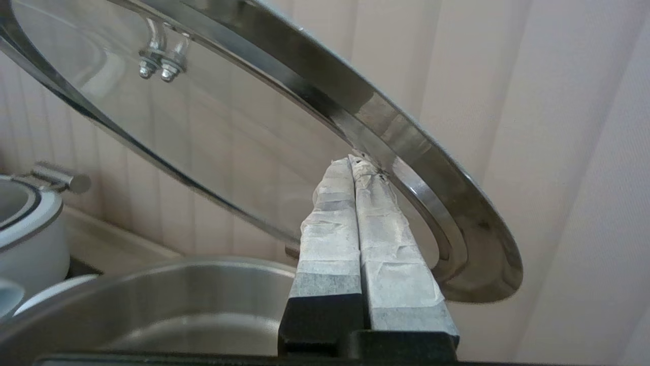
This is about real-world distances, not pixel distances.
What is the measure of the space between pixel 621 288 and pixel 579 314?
0.04 metres

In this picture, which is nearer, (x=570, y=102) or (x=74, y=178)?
(x=570, y=102)

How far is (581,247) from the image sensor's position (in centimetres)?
28.7

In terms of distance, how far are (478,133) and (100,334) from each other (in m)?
0.41

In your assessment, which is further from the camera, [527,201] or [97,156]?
[97,156]

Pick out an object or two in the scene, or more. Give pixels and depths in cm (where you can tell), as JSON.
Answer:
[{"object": "pot", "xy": [167, 290], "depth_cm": 34.7}, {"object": "lid", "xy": [228, 126]}]

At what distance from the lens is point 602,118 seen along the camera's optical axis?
0.852 ft

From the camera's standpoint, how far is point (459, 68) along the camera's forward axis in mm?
297

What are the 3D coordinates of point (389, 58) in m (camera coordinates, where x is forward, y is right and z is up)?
(0.322, 0.063, 0.128)

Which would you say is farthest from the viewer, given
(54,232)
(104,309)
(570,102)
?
(54,232)

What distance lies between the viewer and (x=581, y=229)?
0.931 ft

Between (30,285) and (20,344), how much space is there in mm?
155

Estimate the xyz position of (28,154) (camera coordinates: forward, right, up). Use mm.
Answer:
(689, -632, 70)

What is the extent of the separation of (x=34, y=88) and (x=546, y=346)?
0.90 m

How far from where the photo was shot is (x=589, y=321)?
0.30 m

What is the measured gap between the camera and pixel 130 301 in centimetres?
32.9

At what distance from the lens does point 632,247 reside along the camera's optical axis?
0.890 feet

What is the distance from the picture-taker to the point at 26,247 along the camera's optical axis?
0.38 meters
